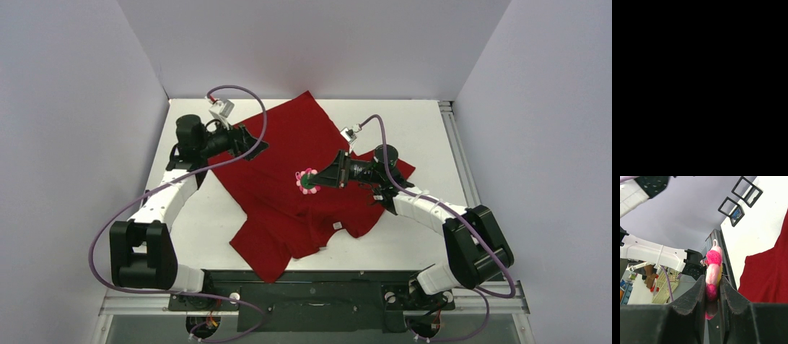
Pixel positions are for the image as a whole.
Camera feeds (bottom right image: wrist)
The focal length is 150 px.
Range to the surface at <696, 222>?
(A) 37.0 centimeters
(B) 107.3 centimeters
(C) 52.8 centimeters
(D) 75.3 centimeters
(D)
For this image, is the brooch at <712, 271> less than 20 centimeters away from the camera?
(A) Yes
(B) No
(A)
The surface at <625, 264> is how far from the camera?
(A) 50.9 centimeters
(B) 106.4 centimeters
(B)
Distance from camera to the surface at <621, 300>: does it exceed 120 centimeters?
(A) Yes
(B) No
(A)
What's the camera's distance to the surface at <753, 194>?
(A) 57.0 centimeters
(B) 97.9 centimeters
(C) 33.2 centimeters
(A)
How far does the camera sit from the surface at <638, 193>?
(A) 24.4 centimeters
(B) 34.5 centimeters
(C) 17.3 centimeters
(B)
